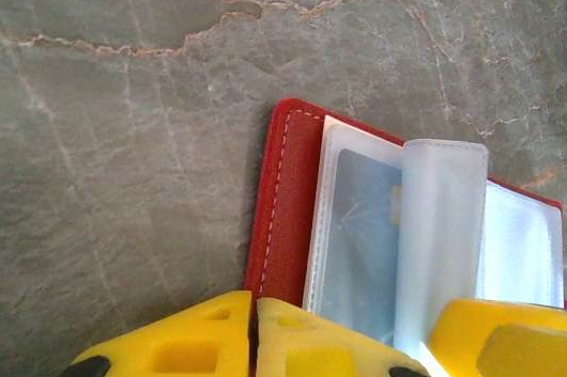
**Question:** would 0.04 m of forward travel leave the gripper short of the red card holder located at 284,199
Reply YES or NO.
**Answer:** NO

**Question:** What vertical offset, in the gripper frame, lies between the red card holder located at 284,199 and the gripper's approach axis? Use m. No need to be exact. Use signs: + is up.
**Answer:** 0.02

